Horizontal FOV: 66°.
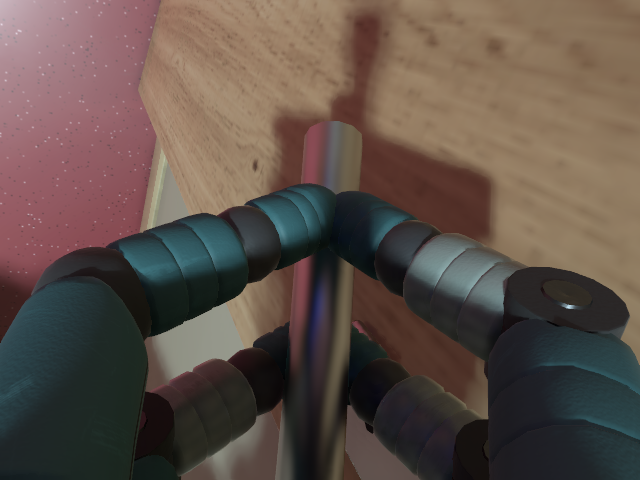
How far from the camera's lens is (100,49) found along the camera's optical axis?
0.928 m

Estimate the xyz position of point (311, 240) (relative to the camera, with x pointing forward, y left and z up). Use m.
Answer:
(0.104, 0.002, 0.000)

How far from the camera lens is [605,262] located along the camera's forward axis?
0.395 ft

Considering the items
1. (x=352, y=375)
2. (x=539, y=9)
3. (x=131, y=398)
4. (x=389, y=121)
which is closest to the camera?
(x=131, y=398)

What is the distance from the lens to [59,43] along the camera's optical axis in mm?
899

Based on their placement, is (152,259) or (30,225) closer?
(152,259)

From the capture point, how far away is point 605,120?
127 millimetres

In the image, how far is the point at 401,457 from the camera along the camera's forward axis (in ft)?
0.340

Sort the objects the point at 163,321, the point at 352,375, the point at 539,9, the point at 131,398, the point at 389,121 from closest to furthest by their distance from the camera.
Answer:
the point at 131,398
the point at 163,321
the point at 352,375
the point at 539,9
the point at 389,121

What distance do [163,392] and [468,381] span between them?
0.092 meters

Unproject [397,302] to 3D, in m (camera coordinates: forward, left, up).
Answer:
(0.184, -0.029, -0.024)

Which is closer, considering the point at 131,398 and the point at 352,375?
the point at 131,398

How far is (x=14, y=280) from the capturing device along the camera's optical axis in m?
1.056

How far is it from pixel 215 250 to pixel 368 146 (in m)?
0.147

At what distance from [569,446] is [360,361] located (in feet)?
0.225

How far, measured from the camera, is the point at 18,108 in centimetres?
91.9

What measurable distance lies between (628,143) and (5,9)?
102.7 centimetres

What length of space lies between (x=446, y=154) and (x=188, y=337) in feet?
1.905

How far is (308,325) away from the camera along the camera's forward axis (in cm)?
11.1

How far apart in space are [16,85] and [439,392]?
1.037 m

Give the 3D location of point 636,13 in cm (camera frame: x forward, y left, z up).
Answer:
(12.5, -8.1, 5.8)

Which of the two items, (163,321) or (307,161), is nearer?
(163,321)

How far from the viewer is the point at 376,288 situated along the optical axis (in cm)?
19.7
